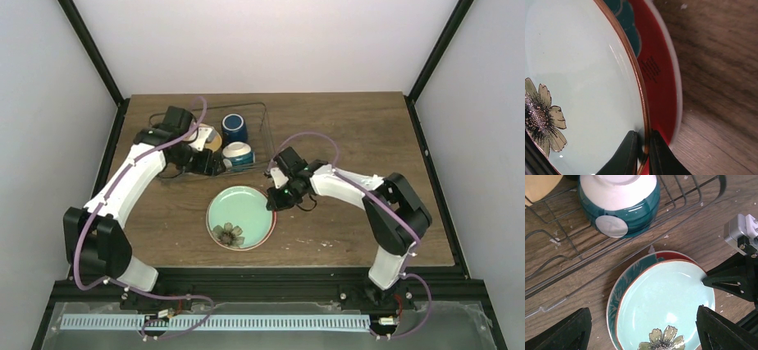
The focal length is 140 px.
Distance the end effector must still advance to come level with the orange-yellow plate at (540, 185)? Approx. 128 mm.
quick check: the orange-yellow plate at (540, 185) left or right of the tool tip Left.
In the gripper's own coordinates, how far up or down is the orange-yellow plate at (540, 185) from its approach axis? 85 mm up.
